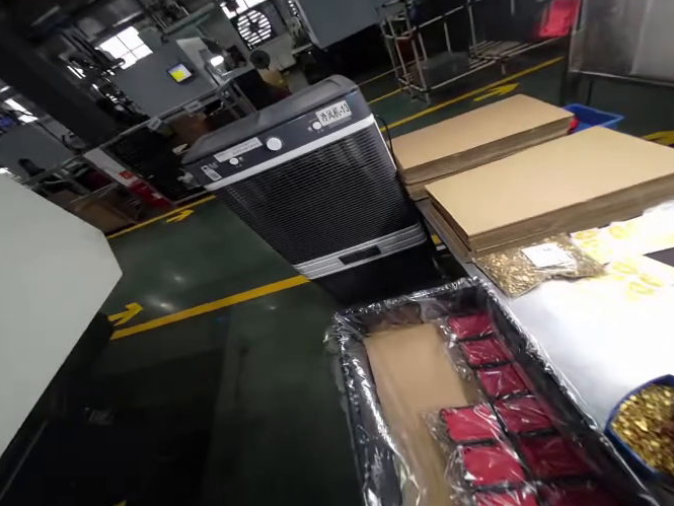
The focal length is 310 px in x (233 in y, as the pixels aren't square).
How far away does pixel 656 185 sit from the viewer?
722 millimetres

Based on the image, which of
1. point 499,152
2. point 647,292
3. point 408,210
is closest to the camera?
point 647,292

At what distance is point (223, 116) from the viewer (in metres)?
3.511

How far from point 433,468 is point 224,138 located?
1.175m

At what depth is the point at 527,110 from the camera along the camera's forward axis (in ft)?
3.341

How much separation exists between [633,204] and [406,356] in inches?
27.98

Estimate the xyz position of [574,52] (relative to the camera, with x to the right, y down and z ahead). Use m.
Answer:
(0.715, -0.799, 0.969)

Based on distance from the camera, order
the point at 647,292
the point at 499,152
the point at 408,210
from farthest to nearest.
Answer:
the point at 408,210 > the point at 499,152 > the point at 647,292

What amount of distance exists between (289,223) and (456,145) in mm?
670

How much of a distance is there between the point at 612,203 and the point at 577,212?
0.081m

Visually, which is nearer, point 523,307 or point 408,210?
point 523,307

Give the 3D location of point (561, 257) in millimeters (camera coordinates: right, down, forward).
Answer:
(520, 13, 735)

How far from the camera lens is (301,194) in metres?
1.090

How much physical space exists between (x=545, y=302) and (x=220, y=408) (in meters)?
1.590

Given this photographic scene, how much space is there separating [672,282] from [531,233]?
0.960ft

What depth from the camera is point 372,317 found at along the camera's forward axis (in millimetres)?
752

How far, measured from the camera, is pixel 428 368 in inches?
29.03

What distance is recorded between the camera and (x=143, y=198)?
13.876ft

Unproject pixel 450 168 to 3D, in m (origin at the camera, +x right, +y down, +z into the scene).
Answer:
(0.349, -0.346, 0.980)

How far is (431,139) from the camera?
1.145 meters

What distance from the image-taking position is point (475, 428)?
0.585 m

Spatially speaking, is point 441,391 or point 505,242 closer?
point 441,391
